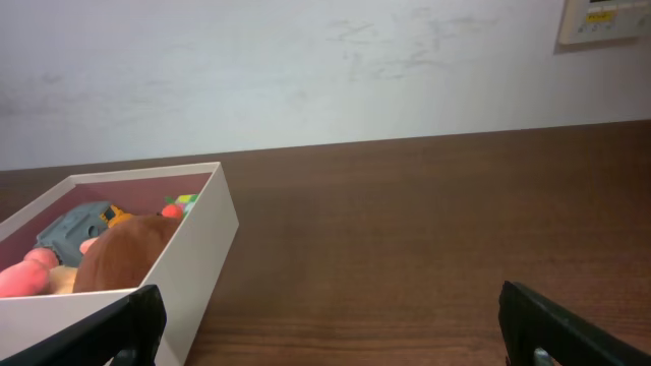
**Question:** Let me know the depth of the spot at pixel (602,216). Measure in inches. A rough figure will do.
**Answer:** 14

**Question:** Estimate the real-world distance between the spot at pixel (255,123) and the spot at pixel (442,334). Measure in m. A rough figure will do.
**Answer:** 0.48

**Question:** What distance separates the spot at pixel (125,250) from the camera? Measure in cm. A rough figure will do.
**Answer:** 28

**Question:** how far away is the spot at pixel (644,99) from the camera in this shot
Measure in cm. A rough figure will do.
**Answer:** 56

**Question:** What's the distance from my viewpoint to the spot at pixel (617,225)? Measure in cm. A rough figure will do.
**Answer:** 35

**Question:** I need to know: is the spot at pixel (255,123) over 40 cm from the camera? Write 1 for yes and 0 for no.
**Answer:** 1

